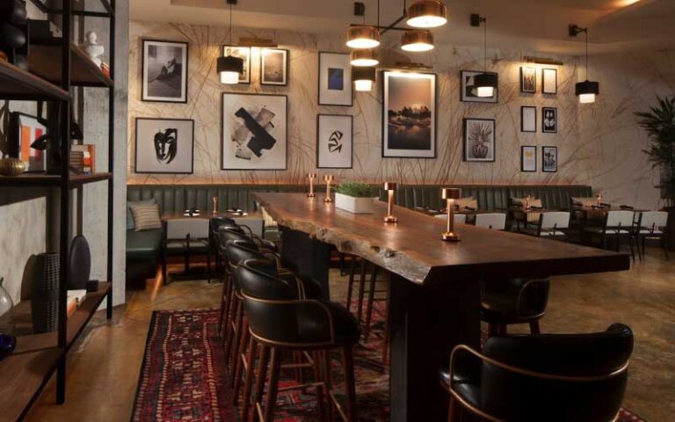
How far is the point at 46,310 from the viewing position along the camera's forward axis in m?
2.95

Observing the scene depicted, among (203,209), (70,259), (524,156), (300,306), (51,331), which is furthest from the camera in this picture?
(524,156)

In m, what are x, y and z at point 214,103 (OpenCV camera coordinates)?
(-1.77, -1.55, 7.62)

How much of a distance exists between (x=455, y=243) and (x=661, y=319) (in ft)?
11.7

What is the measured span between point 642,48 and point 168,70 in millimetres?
7619

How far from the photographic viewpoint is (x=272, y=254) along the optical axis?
3.65 meters

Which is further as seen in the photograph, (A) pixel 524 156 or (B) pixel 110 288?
(A) pixel 524 156

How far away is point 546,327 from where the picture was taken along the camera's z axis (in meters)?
4.39

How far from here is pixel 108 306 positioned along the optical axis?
14.4ft

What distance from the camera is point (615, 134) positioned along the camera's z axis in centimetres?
945

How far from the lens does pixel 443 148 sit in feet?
28.5

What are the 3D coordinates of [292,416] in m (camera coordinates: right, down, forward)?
(-0.23, 1.05, 2.72)

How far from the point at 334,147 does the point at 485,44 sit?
301 cm

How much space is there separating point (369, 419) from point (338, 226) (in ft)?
3.24

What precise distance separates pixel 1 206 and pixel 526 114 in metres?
8.07

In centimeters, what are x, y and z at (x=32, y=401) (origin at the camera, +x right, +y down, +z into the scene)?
(-123, 77, 214)

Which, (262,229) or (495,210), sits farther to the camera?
(495,210)

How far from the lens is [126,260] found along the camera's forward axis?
5.42m

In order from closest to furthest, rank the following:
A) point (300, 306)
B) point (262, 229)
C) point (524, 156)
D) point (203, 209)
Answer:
point (300, 306), point (262, 229), point (203, 209), point (524, 156)

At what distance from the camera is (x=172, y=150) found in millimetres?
7484

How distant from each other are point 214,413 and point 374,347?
138 centimetres

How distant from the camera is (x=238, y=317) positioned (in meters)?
3.10

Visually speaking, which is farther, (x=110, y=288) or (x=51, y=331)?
(x=110, y=288)
